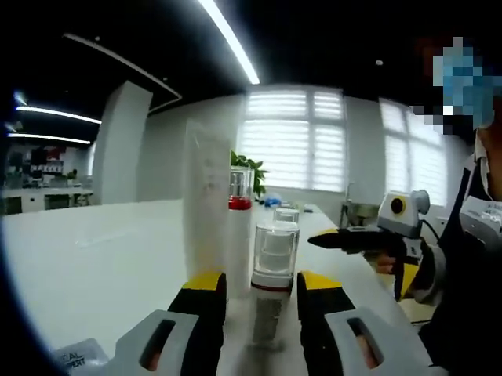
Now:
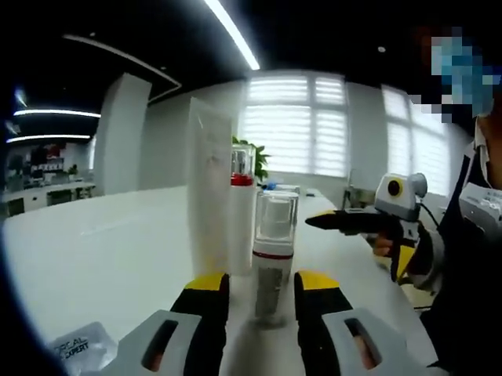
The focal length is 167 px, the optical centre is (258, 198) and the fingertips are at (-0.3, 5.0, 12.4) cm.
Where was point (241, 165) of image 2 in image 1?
[239, 187]
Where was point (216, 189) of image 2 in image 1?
[214, 210]
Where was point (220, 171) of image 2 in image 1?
[217, 195]
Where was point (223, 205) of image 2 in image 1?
[221, 225]
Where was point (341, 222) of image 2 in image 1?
[343, 240]
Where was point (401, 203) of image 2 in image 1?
[405, 220]
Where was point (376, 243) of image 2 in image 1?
[379, 260]
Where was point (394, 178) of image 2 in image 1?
[397, 196]
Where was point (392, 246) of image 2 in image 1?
[395, 263]
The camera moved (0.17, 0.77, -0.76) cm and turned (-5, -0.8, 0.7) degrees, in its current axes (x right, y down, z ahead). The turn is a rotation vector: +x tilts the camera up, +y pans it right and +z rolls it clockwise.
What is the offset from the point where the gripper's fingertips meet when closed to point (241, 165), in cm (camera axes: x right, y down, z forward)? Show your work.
Match in image 1: (239, 187)
Lens distortion: small
Without the rotation = (239, 187) rotated by (5, 0.8, -0.7) degrees = (241, 172)
Disparity in y = 172 - 165 = 7 px, too small to triangulate
Depth ≈ 19.7 cm
Right of the camera = (x - centre x) * depth / focal length = (241 - 258) * 19.7 / 167 = -2.0 cm
Down from the camera = (y - centre y) * depth / focal length = (165 - 198) * 19.7 / 167 = -3.9 cm
Offset = (right, down, depth) - fingertips = (-2.0, -3.9, 19.7) - (-0.3, 5.0, 12.4) = (-1.7, -8.9, 7.3) cm
Between the fingers? no
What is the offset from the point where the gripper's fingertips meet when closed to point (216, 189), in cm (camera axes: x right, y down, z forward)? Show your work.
Match in image 1: (214, 210)
Lens distortion: small
Without the rotation = (214, 210) rotated by (5, 0.8, -0.7) degrees = (217, 196)
Disparity in y = 196 - 189 = 7 px, too small to triangulate
Depth ≈ 13.0 cm
Right of the camera = (x - centre x) * depth / focal length = (216 - 258) * 13.0 / 167 = -3.3 cm
Down from the camera = (y - centre y) * depth / focal length = (189 - 198) * 13.0 / 167 = -0.7 cm
Offset = (right, down, depth) - fingertips = (-3.3, -0.7, 13.0) - (-0.3, 5.0, 12.4) = (-3.0, -5.7, 0.6) cm
Between the fingers? no
